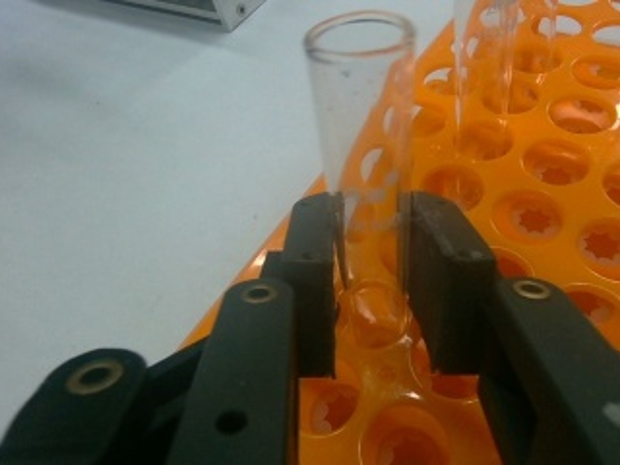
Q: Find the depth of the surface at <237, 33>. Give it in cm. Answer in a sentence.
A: It's roughly 29.1 cm from the lens.
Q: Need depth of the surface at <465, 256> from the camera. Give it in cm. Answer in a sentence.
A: It's 7.2 cm away.
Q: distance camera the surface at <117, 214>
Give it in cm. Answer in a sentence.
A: The depth is 21.6 cm.
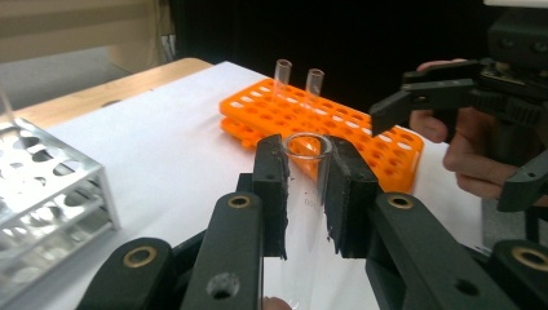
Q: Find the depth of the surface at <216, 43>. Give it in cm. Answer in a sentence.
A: It's roughly 141.0 cm from the lens.
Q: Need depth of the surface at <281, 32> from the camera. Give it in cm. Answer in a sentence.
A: It's 119.3 cm away.
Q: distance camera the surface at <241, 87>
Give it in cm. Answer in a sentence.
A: The depth is 50.7 cm.
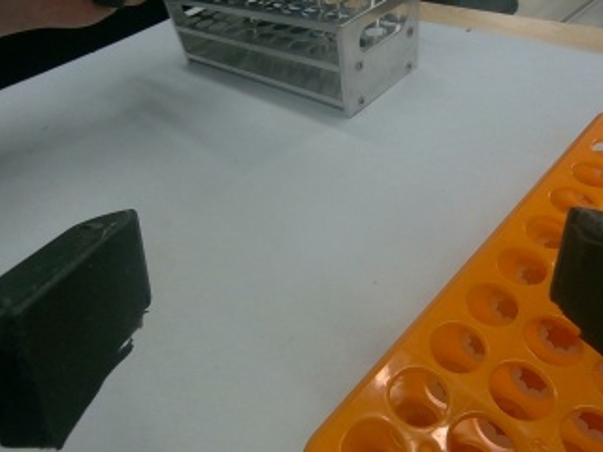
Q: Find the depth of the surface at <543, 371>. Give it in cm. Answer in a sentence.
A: It's roughly 12.6 cm from the lens.
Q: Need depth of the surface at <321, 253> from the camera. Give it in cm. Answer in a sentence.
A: It's 24.1 cm away.
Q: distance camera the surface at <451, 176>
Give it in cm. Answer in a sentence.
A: The depth is 26.7 cm.
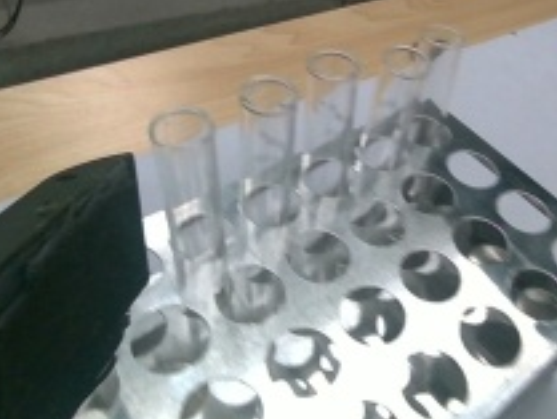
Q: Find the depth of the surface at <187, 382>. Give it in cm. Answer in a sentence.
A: It's roughly 14.4 cm from the lens.
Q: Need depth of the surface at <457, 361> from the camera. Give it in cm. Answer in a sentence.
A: It's 15.1 cm away.
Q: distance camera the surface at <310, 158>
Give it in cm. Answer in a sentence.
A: The depth is 19.4 cm.
